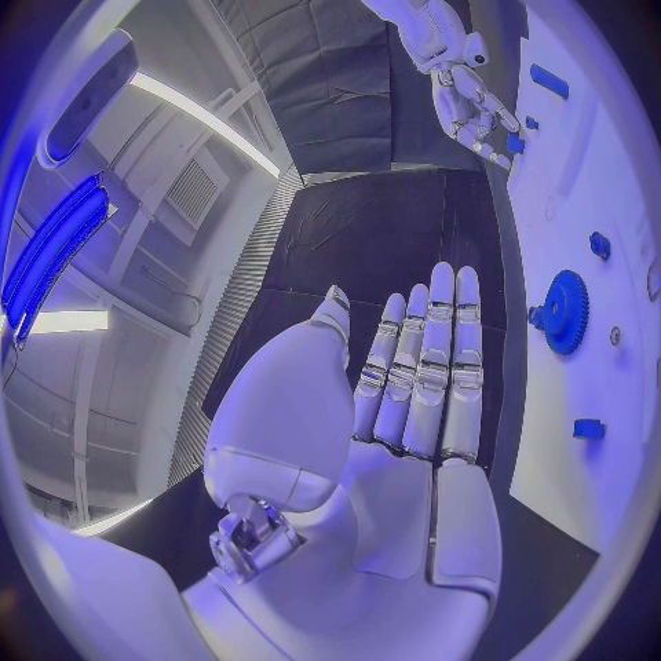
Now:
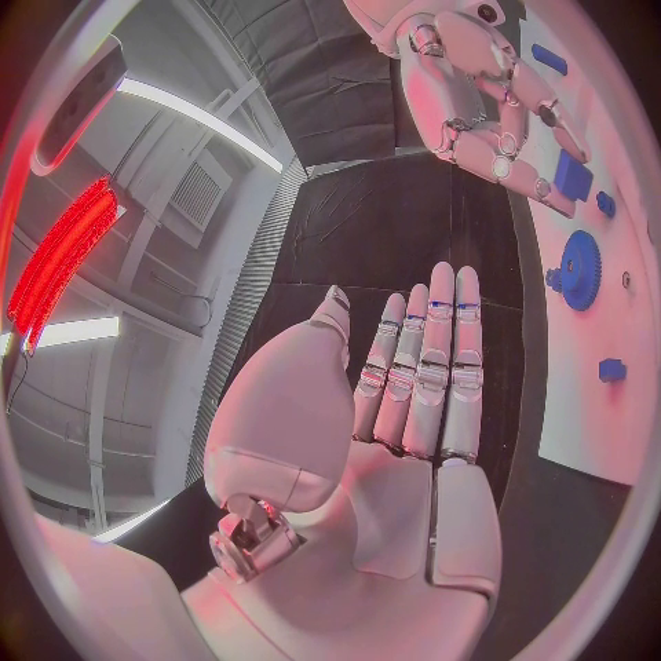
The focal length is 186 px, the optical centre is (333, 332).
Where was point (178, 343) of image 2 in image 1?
[166, 341]
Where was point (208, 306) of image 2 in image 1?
[198, 306]
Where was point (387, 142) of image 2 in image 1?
[383, 156]
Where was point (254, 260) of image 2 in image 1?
[245, 264]
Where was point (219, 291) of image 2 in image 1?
[209, 291]
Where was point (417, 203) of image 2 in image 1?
[410, 219]
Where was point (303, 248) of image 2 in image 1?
[295, 256]
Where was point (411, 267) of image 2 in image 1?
[400, 283]
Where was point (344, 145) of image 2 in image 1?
[341, 156]
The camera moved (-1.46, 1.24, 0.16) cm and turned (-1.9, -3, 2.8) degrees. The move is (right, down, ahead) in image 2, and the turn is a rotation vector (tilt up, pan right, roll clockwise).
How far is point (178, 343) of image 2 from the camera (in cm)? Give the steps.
Same point in image 1: (166, 341)
Lens distortion: too large to triangulate
Depth ≈ 153.4 cm
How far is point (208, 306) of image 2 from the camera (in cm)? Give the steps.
Same point in image 1: (198, 306)
Lens distortion: too large to triangulate
Depth ≈ 159.9 cm
